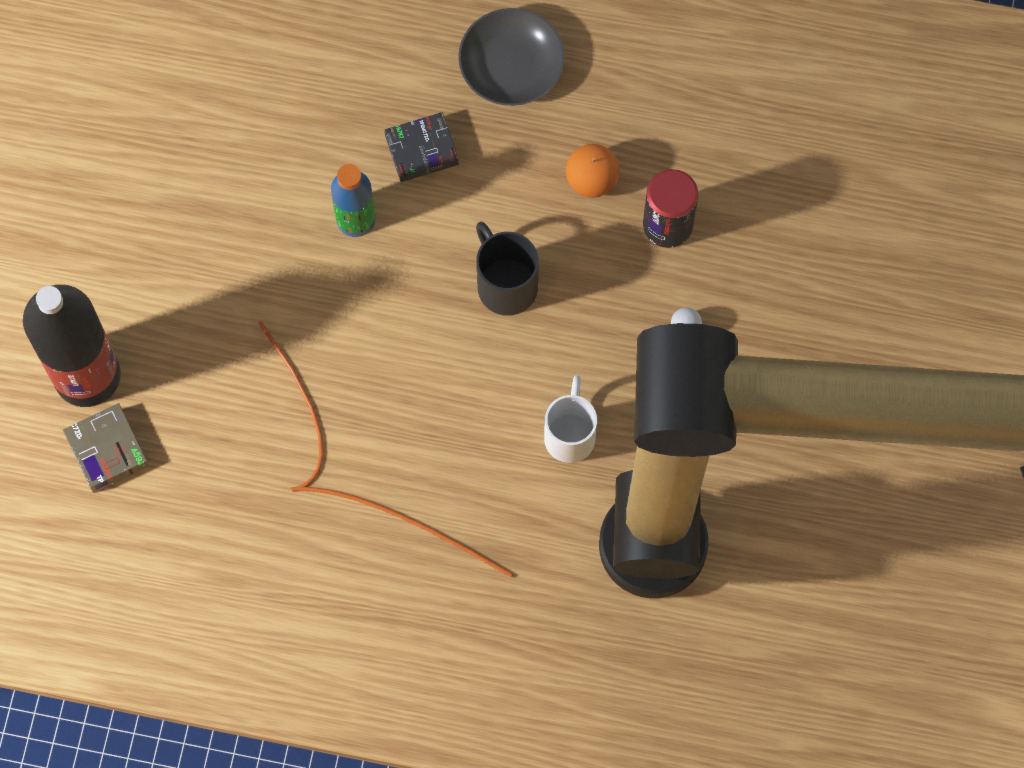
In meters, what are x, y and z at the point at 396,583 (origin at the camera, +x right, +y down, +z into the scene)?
(-0.146, 0.252, 3.585)

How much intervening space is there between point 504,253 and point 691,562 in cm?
50.9

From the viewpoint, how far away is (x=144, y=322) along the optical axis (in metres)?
3.687

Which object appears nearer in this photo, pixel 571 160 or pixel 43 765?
pixel 571 160

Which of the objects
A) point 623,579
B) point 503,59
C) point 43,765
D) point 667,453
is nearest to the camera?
point 667,453

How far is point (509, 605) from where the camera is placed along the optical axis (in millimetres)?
3577

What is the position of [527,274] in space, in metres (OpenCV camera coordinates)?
(0.020, -0.143, 3.700)

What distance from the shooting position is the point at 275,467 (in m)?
3.630

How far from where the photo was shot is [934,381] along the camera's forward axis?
2.934 meters

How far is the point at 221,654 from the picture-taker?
140.13 inches

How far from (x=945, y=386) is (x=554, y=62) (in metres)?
1.025

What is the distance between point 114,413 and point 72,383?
3.57 inches

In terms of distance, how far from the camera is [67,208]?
3.733 meters

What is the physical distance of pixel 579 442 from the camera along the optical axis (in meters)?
3.550

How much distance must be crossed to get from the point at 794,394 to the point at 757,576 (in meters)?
0.716

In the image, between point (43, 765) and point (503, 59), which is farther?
point (43, 765)

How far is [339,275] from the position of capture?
370.5cm
